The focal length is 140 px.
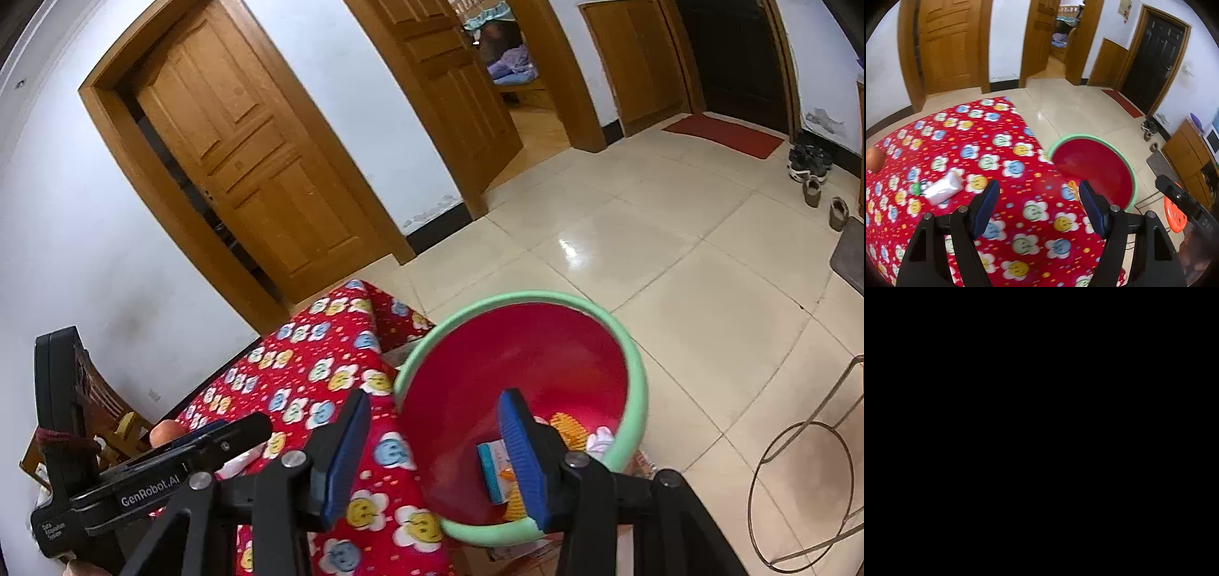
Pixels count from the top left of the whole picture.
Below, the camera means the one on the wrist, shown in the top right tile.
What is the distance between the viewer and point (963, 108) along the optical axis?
331 mm

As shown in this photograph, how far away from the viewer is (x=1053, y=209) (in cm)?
20.3

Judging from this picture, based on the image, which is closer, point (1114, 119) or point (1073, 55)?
point (1114, 119)

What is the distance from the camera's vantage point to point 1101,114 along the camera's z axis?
1475 mm

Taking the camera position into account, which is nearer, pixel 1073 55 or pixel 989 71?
pixel 989 71

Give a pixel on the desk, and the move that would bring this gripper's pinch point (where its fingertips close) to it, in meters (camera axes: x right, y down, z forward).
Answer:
(1002,212), offset (-0.059, 0.068, 0.058)

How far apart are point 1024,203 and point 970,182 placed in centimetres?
10.2

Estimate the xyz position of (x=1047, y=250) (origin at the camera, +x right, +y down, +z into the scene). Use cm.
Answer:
(1.0, 15.6, 15.8)

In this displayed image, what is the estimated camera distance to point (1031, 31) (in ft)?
3.365

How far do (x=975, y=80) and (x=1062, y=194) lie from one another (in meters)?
1.664

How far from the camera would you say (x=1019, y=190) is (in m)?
0.218

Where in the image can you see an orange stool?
(1175, 217)

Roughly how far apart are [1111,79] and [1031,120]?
1909mm

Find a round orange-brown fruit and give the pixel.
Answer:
[874, 159]

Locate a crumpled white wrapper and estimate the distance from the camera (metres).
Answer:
[943, 189], 0.166 metres

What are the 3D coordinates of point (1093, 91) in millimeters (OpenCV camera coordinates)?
(823, -856, 1893)

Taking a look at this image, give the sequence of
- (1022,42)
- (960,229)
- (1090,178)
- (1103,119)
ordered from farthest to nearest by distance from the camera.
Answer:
(1103,119), (1022,42), (1090,178), (960,229)

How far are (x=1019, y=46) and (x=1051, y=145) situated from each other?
3.521 ft

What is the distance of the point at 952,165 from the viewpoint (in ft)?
0.723

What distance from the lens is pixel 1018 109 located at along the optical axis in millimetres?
1268

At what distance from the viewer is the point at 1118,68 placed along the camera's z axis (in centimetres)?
185.5
